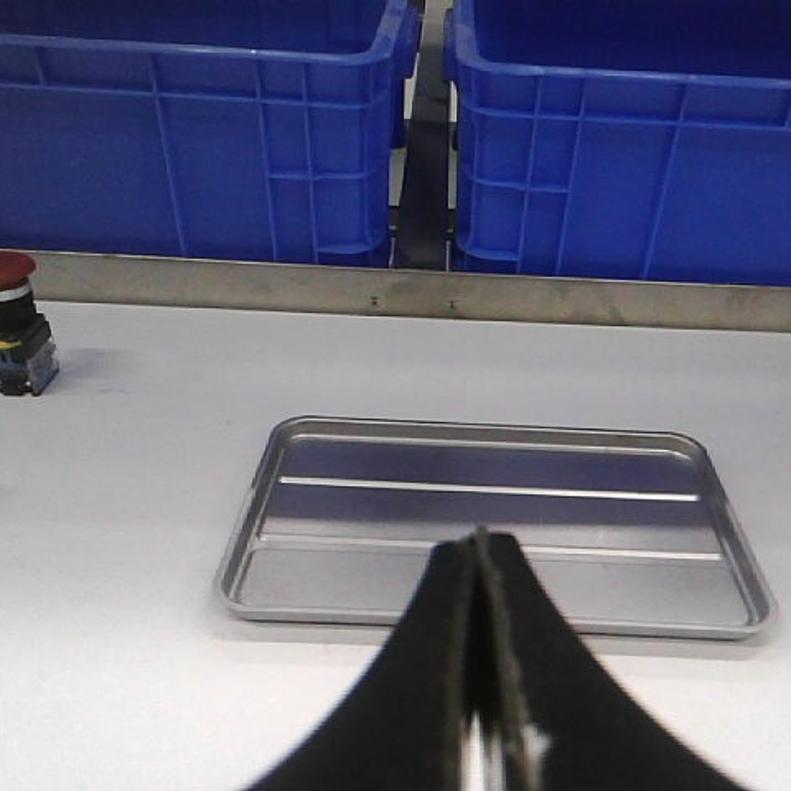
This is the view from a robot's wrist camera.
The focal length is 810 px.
How far is the button at (4, 322) displaced sideways from the gripper fingers (millimeters)? No need to be exact. Just the number. Positive means left.
261

